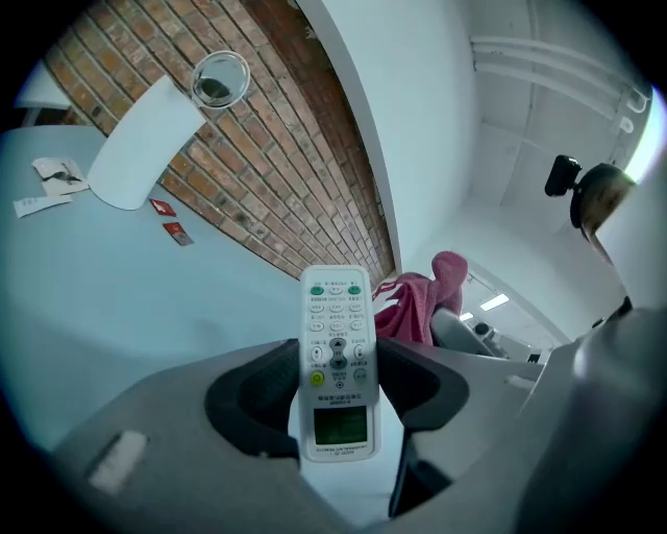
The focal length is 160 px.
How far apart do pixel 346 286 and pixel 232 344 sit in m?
0.230

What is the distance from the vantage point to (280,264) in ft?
2.424

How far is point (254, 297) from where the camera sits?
370mm

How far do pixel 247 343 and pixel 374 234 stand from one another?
1.023 metres

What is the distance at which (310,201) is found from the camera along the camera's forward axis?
2.139 feet

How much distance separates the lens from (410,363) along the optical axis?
0.194 feet

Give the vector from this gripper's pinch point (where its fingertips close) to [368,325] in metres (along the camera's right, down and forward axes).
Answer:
(0.011, -0.015, -0.021)

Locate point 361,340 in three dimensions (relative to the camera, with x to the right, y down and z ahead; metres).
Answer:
(0.014, 0.046, 0.086)

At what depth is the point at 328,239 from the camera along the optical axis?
0.851 m

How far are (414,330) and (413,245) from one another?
1.402m

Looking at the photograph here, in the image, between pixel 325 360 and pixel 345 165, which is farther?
pixel 345 165

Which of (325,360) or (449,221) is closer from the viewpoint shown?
(325,360)

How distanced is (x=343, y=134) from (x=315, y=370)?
2.493 ft

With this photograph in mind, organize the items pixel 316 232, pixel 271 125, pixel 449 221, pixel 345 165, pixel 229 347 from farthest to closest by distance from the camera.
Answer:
pixel 449 221 → pixel 316 232 → pixel 345 165 → pixel 271 125 → pixel 229 347

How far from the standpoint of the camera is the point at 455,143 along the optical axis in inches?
34.63

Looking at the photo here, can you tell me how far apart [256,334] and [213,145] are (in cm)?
53.1

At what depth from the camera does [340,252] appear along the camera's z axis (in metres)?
0.975

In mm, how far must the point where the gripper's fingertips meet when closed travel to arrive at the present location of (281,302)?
421

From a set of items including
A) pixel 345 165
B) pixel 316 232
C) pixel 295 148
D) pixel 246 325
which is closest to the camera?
pixel 246 325

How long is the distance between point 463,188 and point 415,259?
43.07 inches

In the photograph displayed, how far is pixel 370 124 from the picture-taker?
0.472 m

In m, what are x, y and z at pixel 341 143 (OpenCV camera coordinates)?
(0.019, -0.502, 0.570)

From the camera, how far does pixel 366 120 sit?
1.536 feet

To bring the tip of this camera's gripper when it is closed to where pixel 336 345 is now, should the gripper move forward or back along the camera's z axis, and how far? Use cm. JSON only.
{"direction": "back", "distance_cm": 2.7}

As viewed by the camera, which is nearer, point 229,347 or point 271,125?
point 229,347

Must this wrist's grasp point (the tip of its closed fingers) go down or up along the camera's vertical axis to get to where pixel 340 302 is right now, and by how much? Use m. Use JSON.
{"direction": "up", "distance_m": 0.029}

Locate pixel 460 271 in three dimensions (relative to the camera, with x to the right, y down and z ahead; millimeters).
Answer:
(111, 8, 120)
